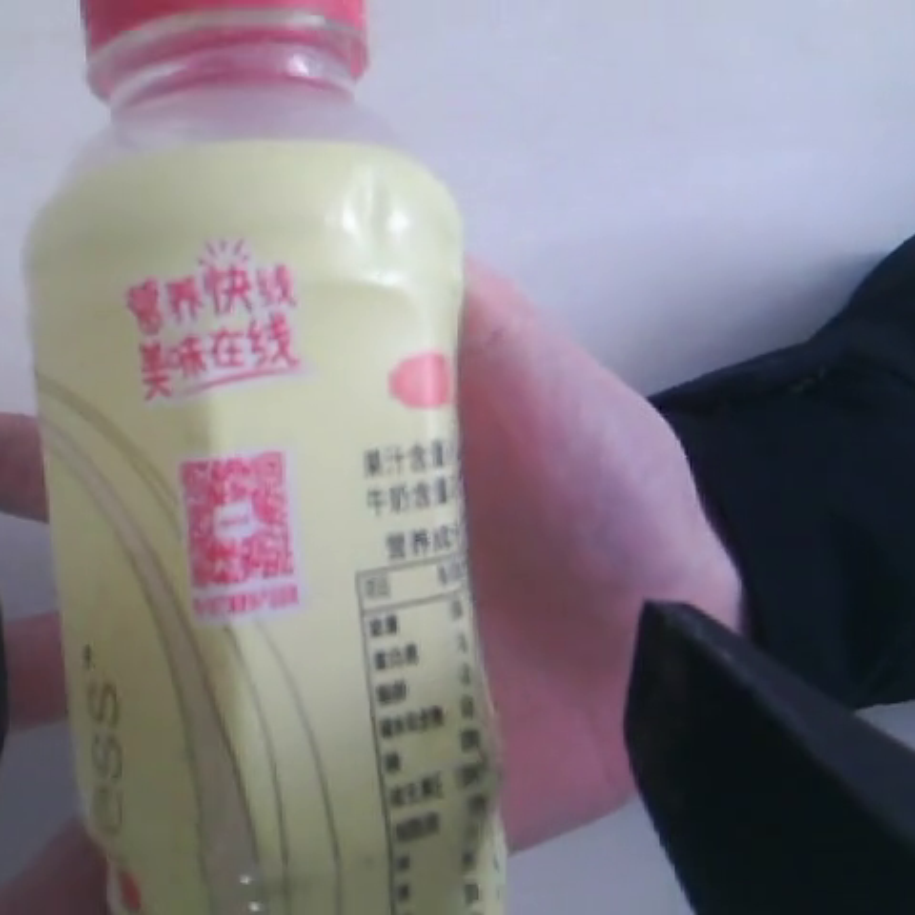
> Tracing a straight line with your finger from the black sleeve at column 809, row 439 toward the bottle at column 244, row 265, do you move right or left?
(A) right (B) left
(B) left
> If every pixel's x is replaced by image width minus x, does the bottle at column 244, row 265 then sit to the left or right of the black sleeve at column 809, row 439?
(A) right (B) left
(A) right
